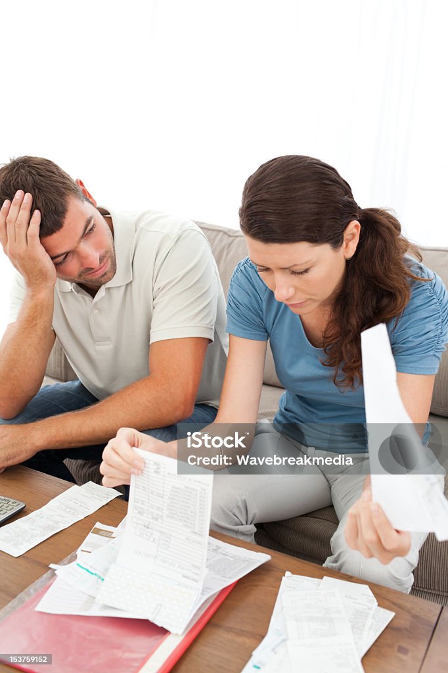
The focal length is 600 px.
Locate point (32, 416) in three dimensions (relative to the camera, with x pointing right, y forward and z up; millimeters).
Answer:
(-539, 1684, -225)

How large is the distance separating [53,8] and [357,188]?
70.4 inches

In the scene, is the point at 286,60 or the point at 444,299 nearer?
the point at 444,299

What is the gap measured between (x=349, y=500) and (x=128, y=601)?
0.58 m

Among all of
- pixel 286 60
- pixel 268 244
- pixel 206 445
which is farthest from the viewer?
pixel 286 60

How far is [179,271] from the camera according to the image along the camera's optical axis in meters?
1.53

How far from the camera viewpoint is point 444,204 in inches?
85.1

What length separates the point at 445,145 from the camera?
2.10 m

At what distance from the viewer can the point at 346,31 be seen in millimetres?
2160

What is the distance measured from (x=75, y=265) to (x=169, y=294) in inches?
9.4

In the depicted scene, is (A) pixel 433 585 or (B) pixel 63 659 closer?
(B) pixel 63 659

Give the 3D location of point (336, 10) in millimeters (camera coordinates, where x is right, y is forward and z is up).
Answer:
(403, 2154, 1173)

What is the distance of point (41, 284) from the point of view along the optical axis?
1.48m

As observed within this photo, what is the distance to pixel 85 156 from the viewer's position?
120 inches

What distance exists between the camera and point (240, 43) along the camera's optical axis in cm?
241

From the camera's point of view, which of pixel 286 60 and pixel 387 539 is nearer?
pixel 387 539

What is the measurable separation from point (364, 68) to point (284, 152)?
17.1 inches

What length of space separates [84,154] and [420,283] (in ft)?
7.54

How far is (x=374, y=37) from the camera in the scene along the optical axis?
6.92 ft

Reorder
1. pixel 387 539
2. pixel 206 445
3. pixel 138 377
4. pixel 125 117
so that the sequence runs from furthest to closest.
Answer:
1. pixel 125 117
2. pixel 138 377
3. pixel 206 445
4. pixel 387 539

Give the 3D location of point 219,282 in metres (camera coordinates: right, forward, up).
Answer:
(-0.01, 1.65, 0.15)

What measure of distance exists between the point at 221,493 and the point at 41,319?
0.66 meters

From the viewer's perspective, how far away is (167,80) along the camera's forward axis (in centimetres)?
265
